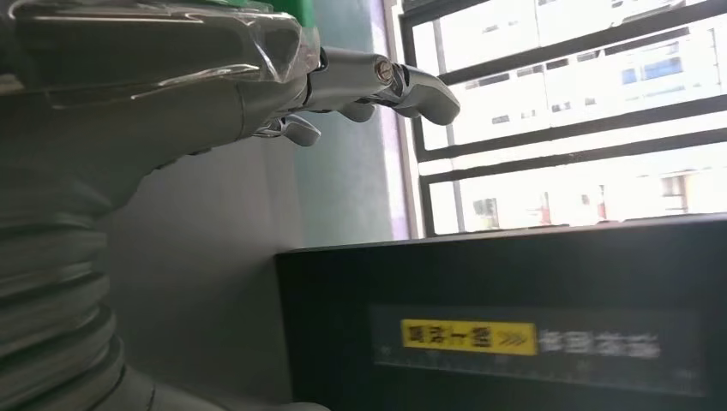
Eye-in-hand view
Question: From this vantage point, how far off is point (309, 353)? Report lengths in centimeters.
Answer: Maybe 32.1 centimeters.

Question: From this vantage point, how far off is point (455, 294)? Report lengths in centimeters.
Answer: I'd estimate 25.1 centimeters.

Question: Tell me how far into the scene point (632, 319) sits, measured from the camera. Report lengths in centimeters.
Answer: 19.9 centimeters, roughly.

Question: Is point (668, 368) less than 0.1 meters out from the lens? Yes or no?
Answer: no

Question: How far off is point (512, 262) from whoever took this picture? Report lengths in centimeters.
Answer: It's roughly 23.2 centimeters from the lens.

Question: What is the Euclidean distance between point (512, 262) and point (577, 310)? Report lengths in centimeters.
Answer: The distance is about 4.4 centimeters.

